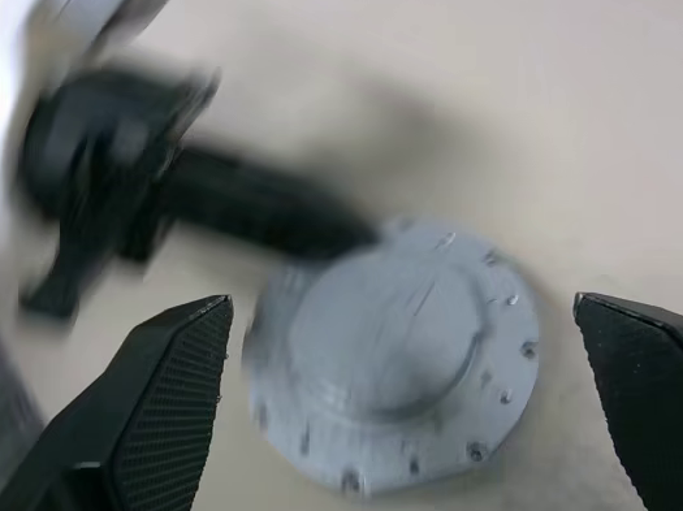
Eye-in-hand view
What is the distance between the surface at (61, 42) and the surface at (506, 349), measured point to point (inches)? 5.8 in
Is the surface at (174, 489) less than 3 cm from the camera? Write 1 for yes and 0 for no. 0
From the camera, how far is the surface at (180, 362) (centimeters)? 7.6 cm
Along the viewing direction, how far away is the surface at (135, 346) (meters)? 0.074 m
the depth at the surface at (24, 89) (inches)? 5.0 in
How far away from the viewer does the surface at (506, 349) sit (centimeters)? 15.2 cm
